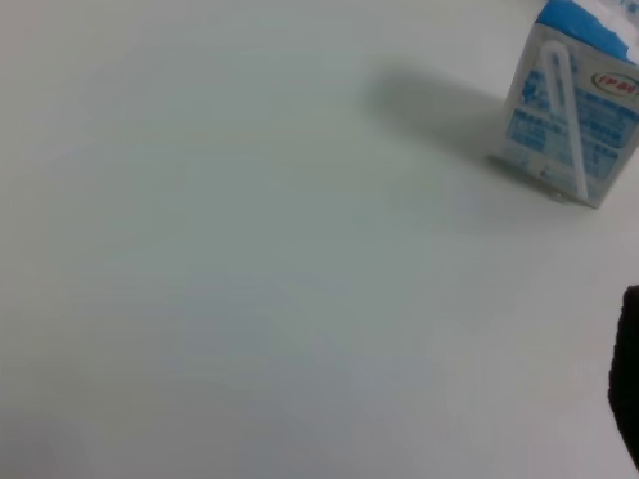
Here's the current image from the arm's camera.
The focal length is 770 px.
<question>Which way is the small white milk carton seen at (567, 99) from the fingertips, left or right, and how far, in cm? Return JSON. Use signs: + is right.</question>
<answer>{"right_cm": 12.0}</answer>
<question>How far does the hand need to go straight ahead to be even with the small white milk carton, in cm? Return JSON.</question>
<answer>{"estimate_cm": 20.8}</answer>
